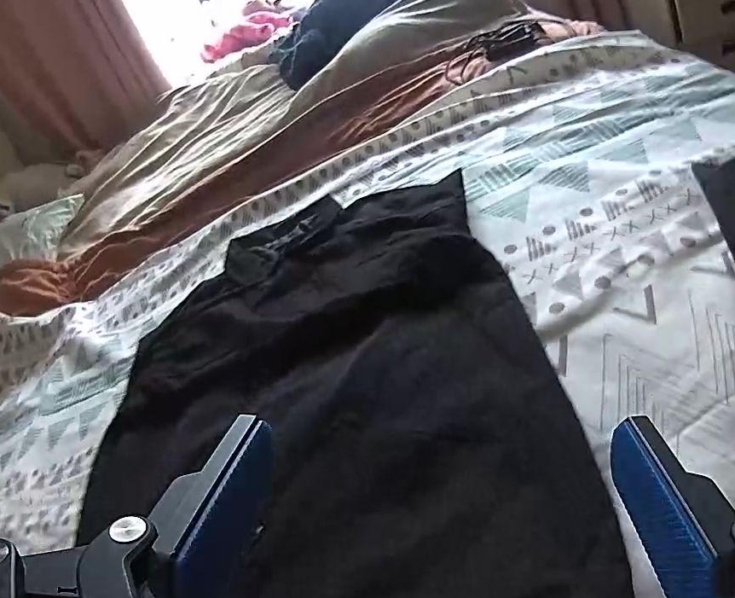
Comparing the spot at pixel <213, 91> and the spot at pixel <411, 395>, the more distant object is the spot at pixel <213, 91>.
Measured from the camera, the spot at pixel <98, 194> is 1.398 meters away.
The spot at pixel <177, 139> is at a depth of 1.489 meters.
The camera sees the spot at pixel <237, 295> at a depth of 0.763 meters.
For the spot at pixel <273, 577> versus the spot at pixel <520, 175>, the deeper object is the spot at pixel <520, 175>.
